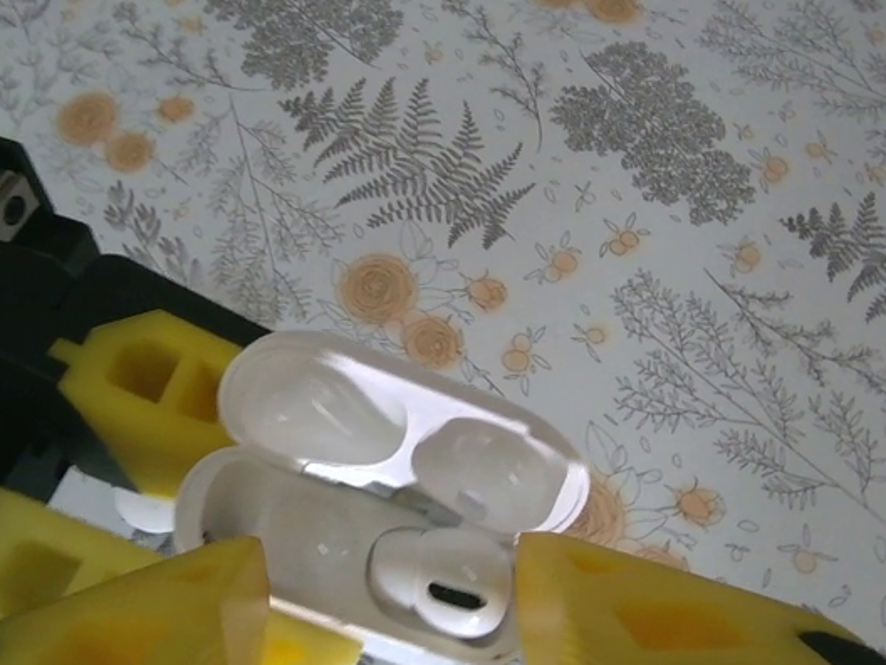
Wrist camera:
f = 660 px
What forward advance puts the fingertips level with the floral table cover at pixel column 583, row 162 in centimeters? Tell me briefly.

Still 29.9 cm.

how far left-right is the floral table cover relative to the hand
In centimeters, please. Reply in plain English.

11.3 cm to the right to line up with the floral table cover.

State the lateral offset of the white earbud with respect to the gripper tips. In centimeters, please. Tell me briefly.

0.8 cm to the right.

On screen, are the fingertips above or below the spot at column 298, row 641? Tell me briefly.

In the image, the fingertips are above the spot at column 298, row 641.

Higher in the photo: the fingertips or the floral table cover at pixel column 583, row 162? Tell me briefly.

The floral table cover at pixel column 583, row 162 is higher in the photo.

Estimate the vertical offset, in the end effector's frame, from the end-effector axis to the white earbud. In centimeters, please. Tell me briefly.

0.3 cm down in the tool frame.

